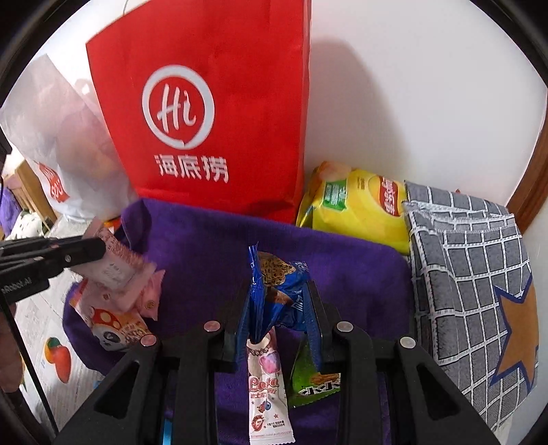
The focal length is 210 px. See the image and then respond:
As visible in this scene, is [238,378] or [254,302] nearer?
[254,302]

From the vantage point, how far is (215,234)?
0.780ft

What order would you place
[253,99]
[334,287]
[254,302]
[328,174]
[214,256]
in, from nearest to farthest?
[254,302]
[253,99]
[334,287]
[214,256]
[328,174]

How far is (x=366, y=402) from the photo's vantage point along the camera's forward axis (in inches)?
1.56

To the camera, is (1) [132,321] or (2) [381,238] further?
(2) [381,238]

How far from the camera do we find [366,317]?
18.0 centimetres

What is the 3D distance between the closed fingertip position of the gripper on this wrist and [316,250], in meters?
0.10

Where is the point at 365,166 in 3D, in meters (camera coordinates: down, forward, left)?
(-0.100, 0.285, -0.130)

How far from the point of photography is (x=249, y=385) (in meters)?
0.12

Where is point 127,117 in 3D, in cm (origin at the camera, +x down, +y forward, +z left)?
(-12.2, 15.6, 16.0)

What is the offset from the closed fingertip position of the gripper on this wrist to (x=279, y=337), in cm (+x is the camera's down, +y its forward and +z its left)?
(5.8, 4.5, 0.0)

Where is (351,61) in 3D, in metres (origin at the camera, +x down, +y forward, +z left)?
(-0.209, 0.181, -0.089)

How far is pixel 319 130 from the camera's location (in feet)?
0.86

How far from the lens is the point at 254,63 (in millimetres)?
109

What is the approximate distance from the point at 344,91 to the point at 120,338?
14.25 inches

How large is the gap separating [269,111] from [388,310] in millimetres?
195

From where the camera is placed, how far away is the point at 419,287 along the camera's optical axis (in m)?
0.17

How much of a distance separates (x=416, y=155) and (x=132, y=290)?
396mm

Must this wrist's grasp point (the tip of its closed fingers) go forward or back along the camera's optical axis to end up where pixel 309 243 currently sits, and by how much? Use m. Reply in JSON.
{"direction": "forward", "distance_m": 0.086}

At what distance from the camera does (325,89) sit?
217mm

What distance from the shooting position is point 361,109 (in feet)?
0.74

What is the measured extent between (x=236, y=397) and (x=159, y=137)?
0.837 feet

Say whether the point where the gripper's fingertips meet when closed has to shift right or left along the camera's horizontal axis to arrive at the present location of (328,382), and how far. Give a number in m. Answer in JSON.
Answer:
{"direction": "right", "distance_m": 0.034}

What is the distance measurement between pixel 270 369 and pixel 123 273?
0.485ft

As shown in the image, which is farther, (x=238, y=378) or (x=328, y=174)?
(x=328, y=174)

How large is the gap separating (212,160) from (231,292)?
130 millimetres

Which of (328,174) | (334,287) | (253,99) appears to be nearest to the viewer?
(253,99)
